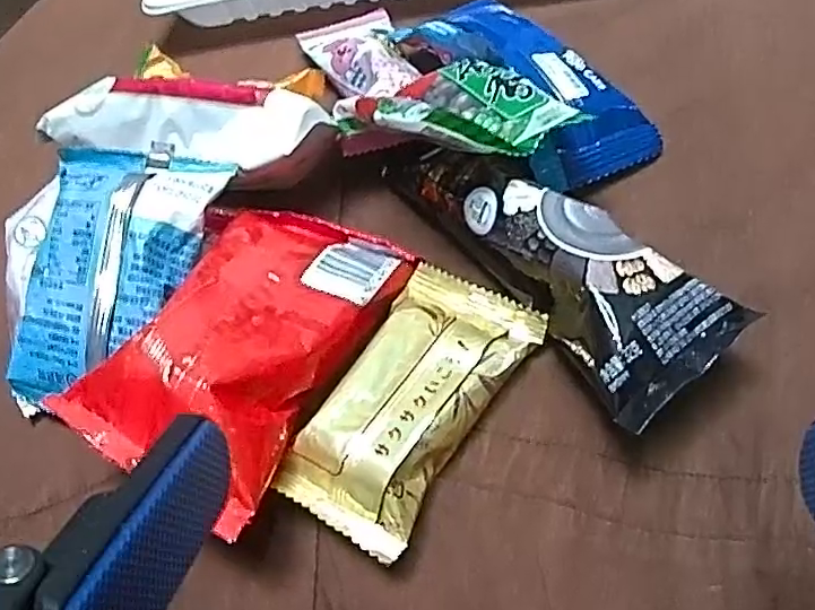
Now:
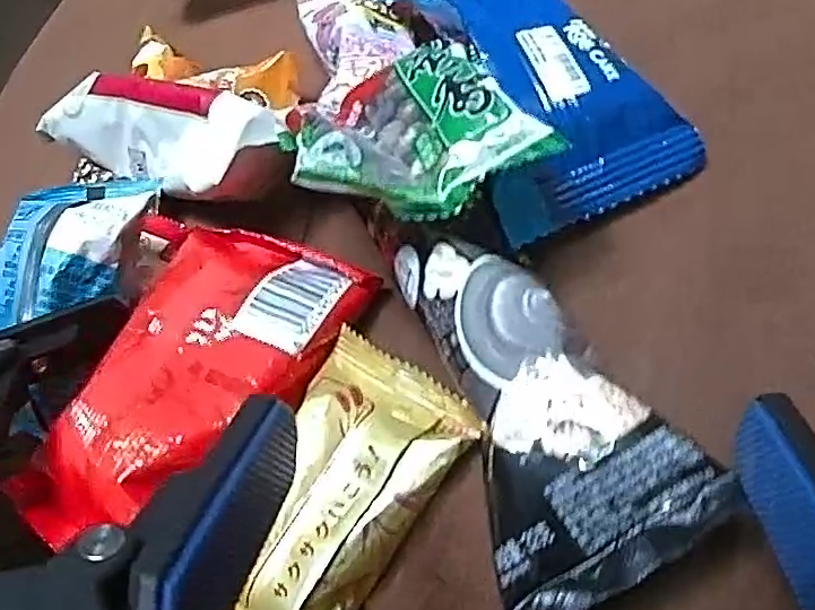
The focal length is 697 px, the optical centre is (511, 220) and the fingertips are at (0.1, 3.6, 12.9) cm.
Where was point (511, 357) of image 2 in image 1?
[587, 238]
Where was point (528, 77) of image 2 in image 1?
[547, 83]
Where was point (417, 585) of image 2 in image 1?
[498, 445]
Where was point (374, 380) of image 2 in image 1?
[452, 300]
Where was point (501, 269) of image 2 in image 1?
[560, 194]
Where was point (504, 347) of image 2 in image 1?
[581, 233]
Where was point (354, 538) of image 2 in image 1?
[449, 406]
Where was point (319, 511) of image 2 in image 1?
[417, 386]
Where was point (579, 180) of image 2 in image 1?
[584, 155]
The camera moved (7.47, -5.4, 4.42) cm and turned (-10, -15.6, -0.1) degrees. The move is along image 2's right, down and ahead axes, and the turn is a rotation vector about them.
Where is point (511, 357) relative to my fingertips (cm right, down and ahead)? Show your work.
In image 1: (587, 238)
Lens distortion: small
Without the rotation = (587, 238) rotated by (10, 15.6, 0.1) degrees = (793, 112)
Parallax in x = 793 - 511 = 282 px
Pixels from centre = 793 - 511 = 282 px
Depth = (focal length · move right - pixels from centre · move ahead) / parallax = (697 · 7.47 - 282 · 4.42) / 282 = (5206.59 - 1246.44) / 282 = 3960.15 / 282 = 14.0 cm
Right of the camera = (x - centre x) · depth / focal length = (511 - 511) · 14.0 / 697 = 0.0 cm
Down from the camera = (y - centre y) · depth / focal length = (357 - 220) · 14.0 / 697 = 2.8 cm
Offset = (right, down, depth) - fingertips = (0.0, 2.8, 14.0) - (0.1, 3.6, 12.9) = (-0.1, -0.8, 1.1) cm
Would closing now pinch that exact spot? maybe
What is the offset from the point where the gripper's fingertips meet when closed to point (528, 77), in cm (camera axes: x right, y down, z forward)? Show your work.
In image 1: (547, 83)
Lens distortion: small
Without the rotation = (547, 83) rotated by (10, 15.6, 0.1) degrees = (753, -61)
Parallax in x = 753 - 528 = 225 px
Pixels from centre = 753 - 511 = 242 px
Depth = (focal length · move right - pixels from centre · move ahead) / parallax = (697 · 7.47 - 242 · 4.42) / 225 = (5206.59 - 1069.64) / 225 = 4136.95 / 225 = 18.4 cm
Right of the camera = (x - centre x) · depth / focal length = (528 - 511) · 18.4 / 697 = 0.4 cm
Down from the camera = (y - centre y) · depth / focal length = (77 - 220) · 18.4 / 697 = -3.8 cm
Offset = (right, down, depth) - fingertips = (0.4, -3.8, 18.4) - (0.1, 3.6, 12.9) = (0.3, -7.4, 5.5) cm
Would closing now pinch that exact spot? no
